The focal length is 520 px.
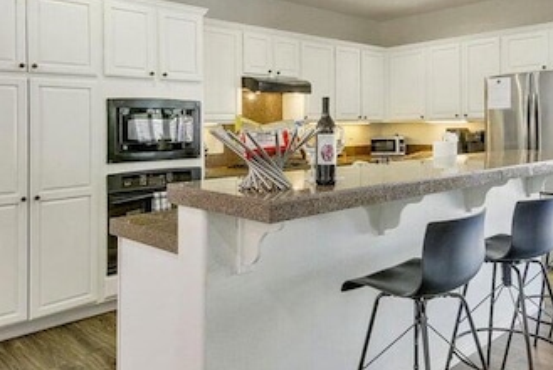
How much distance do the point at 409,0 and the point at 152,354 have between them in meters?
4.72

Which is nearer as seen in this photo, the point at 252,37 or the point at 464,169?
the point at 464,169

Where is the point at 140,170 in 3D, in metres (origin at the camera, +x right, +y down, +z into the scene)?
(-0.98, -0.12, 3.89)

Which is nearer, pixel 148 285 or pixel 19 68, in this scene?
pixel 148 285

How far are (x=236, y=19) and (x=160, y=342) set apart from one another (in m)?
3.87

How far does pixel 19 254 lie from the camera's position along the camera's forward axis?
3.45 metres

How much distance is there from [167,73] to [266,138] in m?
2.46

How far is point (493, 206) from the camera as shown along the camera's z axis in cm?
307

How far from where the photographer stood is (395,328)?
2526 millimetres

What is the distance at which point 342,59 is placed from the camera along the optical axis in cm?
568

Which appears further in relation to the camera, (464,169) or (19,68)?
(19,68)

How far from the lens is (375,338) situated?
7.99 feet

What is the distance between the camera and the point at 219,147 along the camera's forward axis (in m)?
5.19

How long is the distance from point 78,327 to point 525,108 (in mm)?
4074

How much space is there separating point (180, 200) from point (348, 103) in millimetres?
4259

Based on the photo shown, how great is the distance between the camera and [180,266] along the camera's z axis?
1.91 metres

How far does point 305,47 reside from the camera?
209 inches

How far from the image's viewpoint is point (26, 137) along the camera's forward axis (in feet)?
11.2

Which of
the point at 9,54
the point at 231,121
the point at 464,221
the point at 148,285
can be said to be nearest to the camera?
the point at 464,221

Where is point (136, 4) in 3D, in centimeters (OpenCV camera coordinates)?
(-102, -134, 376)

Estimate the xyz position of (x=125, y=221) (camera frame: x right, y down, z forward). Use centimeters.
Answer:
(-63, 14, 228)

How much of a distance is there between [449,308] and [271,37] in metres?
3.18

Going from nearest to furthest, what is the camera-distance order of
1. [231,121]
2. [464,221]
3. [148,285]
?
1. [464,221]
2. [148,285]
3. [231,121]
